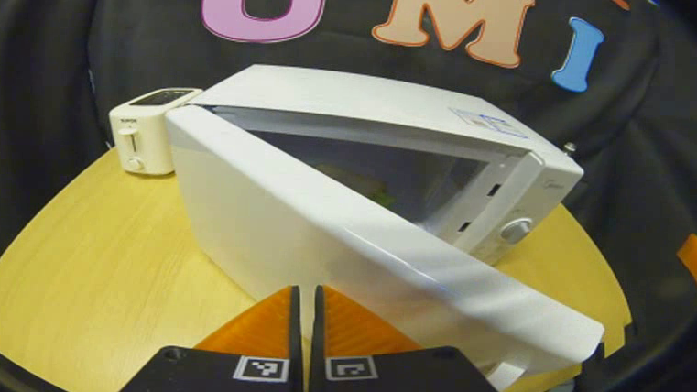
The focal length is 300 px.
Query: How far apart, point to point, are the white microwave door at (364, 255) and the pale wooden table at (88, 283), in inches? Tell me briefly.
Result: approx 14.1 inches
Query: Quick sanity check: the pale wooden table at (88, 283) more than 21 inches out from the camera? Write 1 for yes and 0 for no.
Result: 0
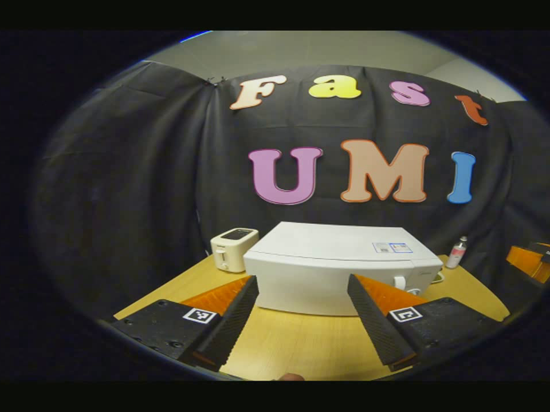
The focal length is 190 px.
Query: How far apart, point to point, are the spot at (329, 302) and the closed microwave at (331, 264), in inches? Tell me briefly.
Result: approx 4.7 inches
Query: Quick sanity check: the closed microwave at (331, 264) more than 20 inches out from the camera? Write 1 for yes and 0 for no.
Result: 0
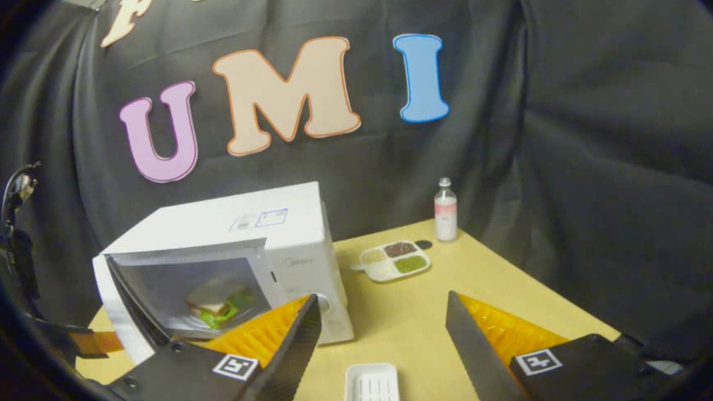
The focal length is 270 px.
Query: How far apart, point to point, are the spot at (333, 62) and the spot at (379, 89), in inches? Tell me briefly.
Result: approx 5.8 inches
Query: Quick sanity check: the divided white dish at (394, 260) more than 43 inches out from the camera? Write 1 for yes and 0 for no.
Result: 0
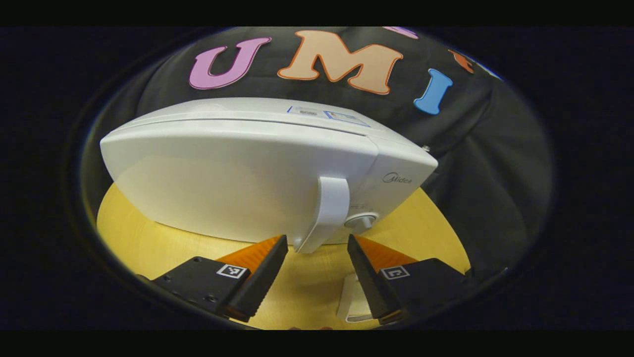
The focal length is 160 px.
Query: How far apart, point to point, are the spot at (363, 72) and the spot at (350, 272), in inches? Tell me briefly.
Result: approx 23.4 inches
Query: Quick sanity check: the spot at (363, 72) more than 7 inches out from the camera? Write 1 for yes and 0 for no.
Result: 1
